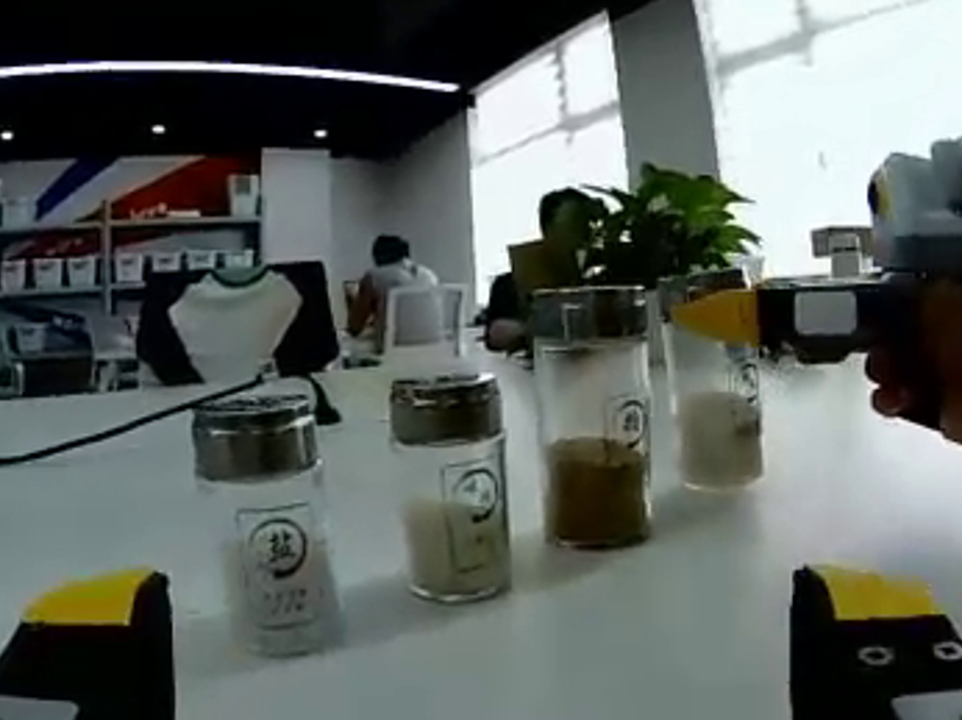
Q: Which is more close to camera, the small bottle at 446,421 or the plant at 663,229?
A: The small bottle.
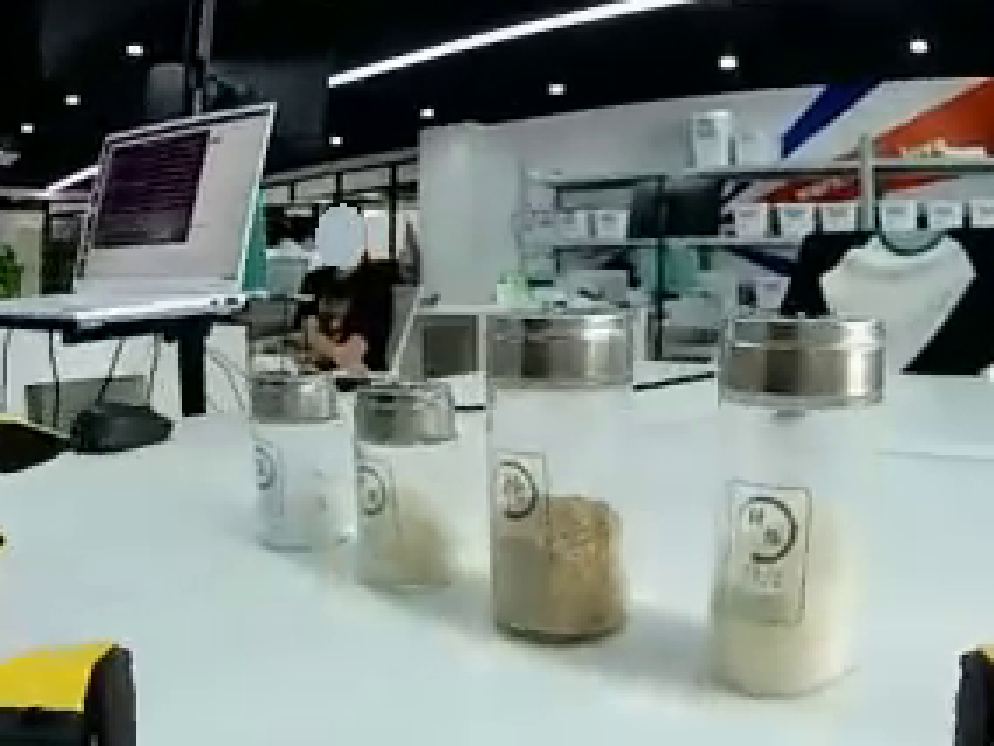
Q: Which is more close to camera, the laptop at 176,187 or the silver lid at 782,362?
A: The silver lid.
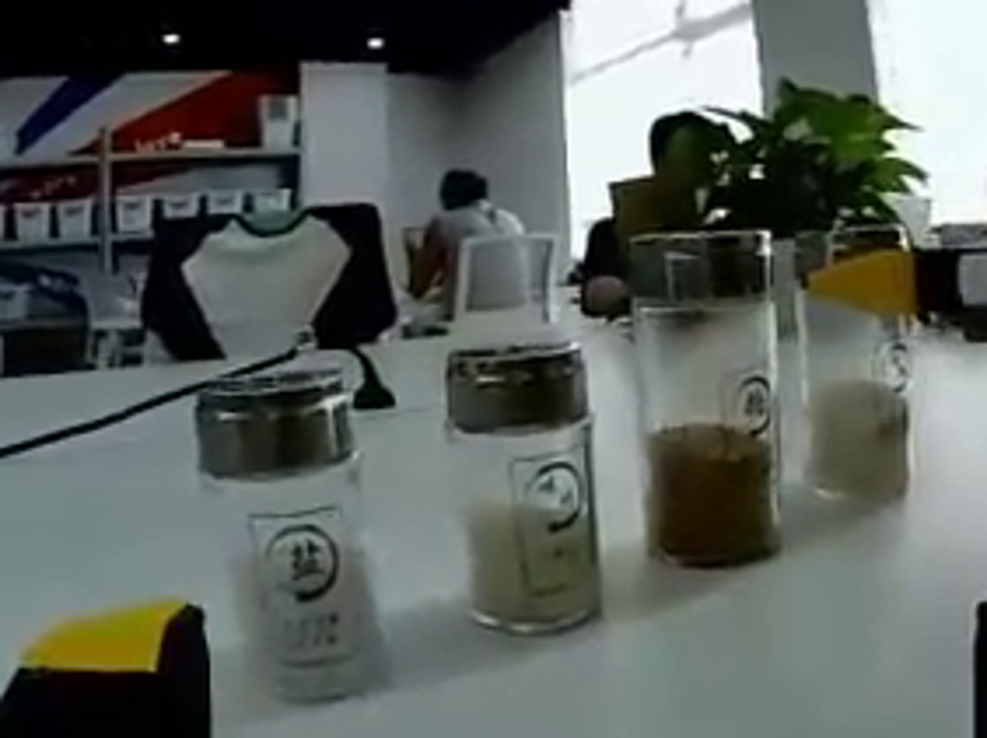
Q: Which is more close to camera, the plant at 796,169 or the small bottle at 516,396?
A: The small bottle.
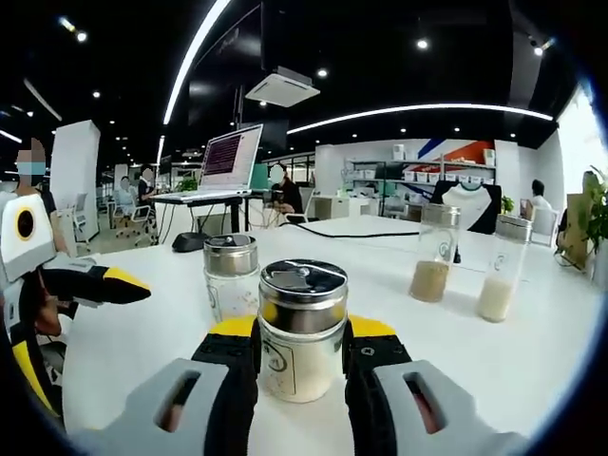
Q: Which is more close to camera, the shiny metal shaker lid at 302,292 or the seasoning bottle at 438,237?
A: The shiny metal shaker lid.
